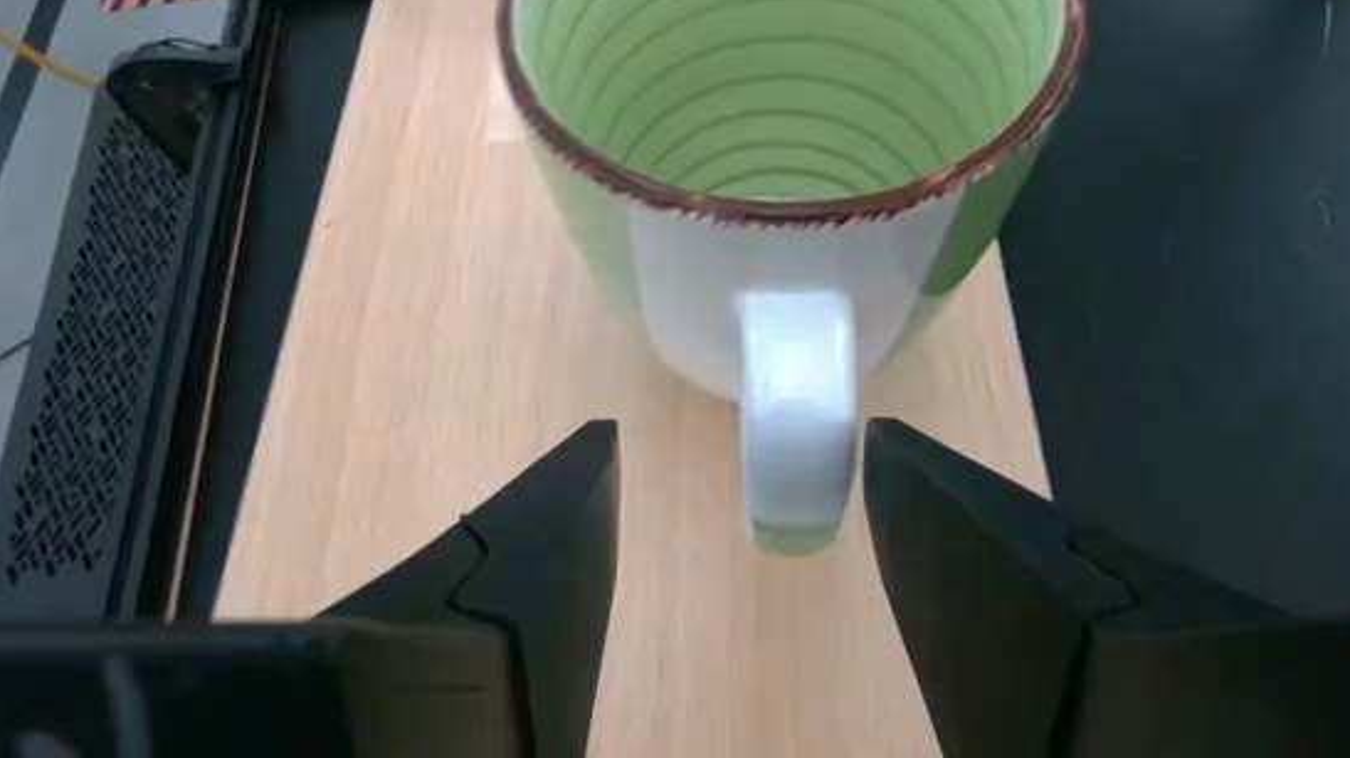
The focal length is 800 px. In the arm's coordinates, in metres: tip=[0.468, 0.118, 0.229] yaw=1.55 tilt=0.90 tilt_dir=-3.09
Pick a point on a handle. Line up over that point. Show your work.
Handle: at (795, 322)
Going straight down, the gripper lands at: (747, 460)
Error right in the picture ≈ 0.008 m
Error up in the picture ≈ 0.015 m
Picture right, in the arm's axes = (cos(yaw), sin(yaw)) = (cos(1.55), sin(1.55)) = (0.021, 1.000)
Picture up, in the arm's axes = (-sin(yaw), cos(yaw)) = (-1.000, 0.021)
Move = error right * picture right + error up * picture up = 0.008 * (0.021, 1.000) + 0.015 * (-1.000, 0.021) = (-0.015, 0.008) m
New position = tip + move = (0.468, 0.118) + (-0.015, 0.008) = (0.453, 0.126) m
Length of the move = sqrt((-0.015)^2 + 0.008^2) = 0.017 m
Lined up to begin with (within 0.02 m)? 0.017 < 0.02, so yes
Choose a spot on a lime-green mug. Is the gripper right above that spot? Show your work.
Lime-green mug: at (790, 33)
Going straight down, the gripper lands at: (747, 460)
Error right in the picture ≈ 0.013 m
Error up in the picture ≈ 0.090 m
Picture right, in the arm's axes = (cos(yaw), sin(yaw)) = (cos(1.55), sin(1.55)) = (0.021, 1.000)
Picture up, in the arm's axes = (-sin(yaw), cos(yaw)) = (-1.000, 0.021)
Move = error right * picture right + error up * picture up = 0.013 * (0.021, 1.000) + 0.090 * (-1.000, 0.021) = (-0.090, 0.015) m
New position = tip + move = (0.468, 0.118) + (-0.090, 0.015) = (0.378, 0.133) m
Length of the move = sqrt((-0.090)^2 + 0.015^2) = 0.091 m
Lined up (within 0.02 m)? 0.091 >= 0.02, so no
